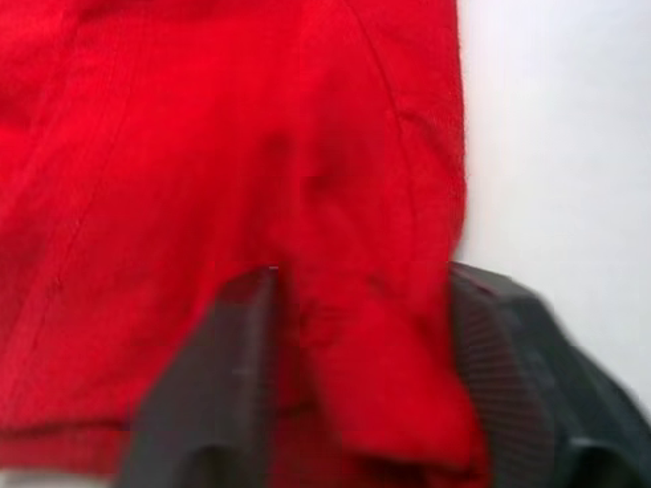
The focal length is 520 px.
Prompt: What's farther from the viewpoint: the point at <492, 249> or the point at <275, 284>? Reply in plain English.
Response: The point at <492, 249> is further.

Prompt: What's farther from the viewpoint: the point at <191, 76> or the point at <402, 305>? Reply in plain English.
Response: The point at <191, 76> is further.

Prompt: What's farther from the viewpoint: the point at <359, 371> or the point at <114, 77>? Reply in plain English.
Response: The point at <114, 77> is further.

Prompt: Estimate depth: the point at <72, 450>. Round it. Reply in plain English.
Response: Maybe 8 cm.

